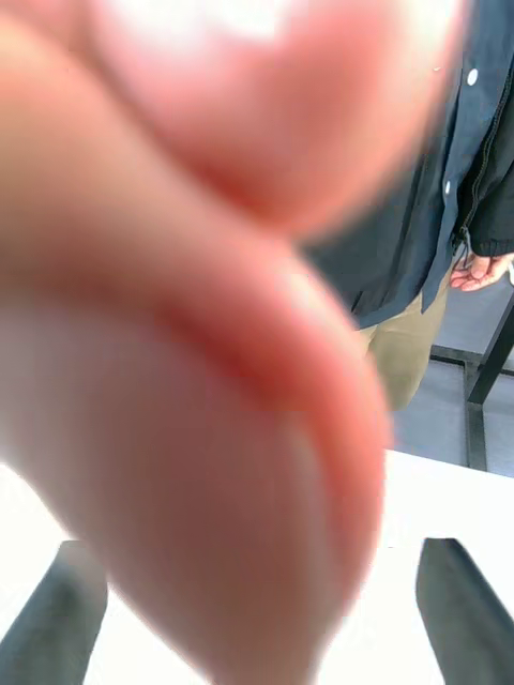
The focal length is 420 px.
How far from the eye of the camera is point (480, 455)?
3.910 feet

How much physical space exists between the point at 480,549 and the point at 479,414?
1050mm

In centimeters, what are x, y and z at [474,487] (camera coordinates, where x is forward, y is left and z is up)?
(41.6, -22.3, -14.3)

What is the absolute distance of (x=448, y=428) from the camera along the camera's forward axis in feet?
4.15

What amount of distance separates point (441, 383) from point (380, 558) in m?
1.15

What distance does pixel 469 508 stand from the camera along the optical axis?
1.312ft

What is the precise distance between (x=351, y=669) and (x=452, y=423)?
1105 millimetres

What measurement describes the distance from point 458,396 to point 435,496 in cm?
106.3

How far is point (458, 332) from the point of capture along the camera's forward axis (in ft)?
5.07

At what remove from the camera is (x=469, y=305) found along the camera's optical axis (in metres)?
1.66

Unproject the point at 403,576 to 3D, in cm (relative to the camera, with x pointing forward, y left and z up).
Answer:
(35.8, -13.0, -20.0)

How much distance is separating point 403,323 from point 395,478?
0.926 feet

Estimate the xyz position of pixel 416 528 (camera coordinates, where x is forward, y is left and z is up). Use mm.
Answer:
(388, -153, -171)

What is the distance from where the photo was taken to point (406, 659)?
0.32m

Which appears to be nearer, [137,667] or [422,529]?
[137,667]

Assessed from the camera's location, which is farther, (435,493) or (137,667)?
(435,493)

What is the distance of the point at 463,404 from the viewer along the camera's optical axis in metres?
1.33

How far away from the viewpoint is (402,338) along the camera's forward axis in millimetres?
664

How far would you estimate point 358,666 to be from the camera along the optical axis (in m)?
0.31

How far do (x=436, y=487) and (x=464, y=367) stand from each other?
1163 mm
